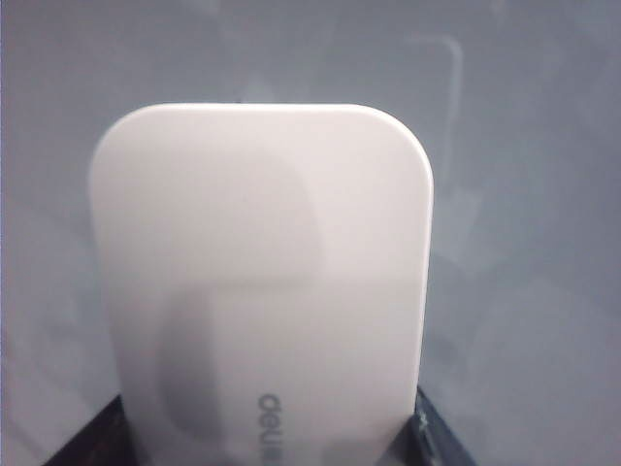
Measured in 3D, the distance from the surface at [287, 256] to the surface at [267, 329] is 1.5 centimetres.
The surface at [328, 336] sits 8.7 centimetres from the camera.
The surface at [382, 401] has a depth from the camera of 9.2 centimetres.
The z-distance from the camera to the surface at [50, 428] is 44.7 centimetres.
The z-distance from the camera to the surface at [457, 83] is 35.2 centimetres.
The actual distance between the surface at [328, 336] and the surface at [317, 382] is close to 1.0 centimetres.
In this image, the depth of the surface at [267, 329] is roughly 8.6 centimetres.
The distance from the camera to the surface at [317, 382] is 9.0 centimetres.
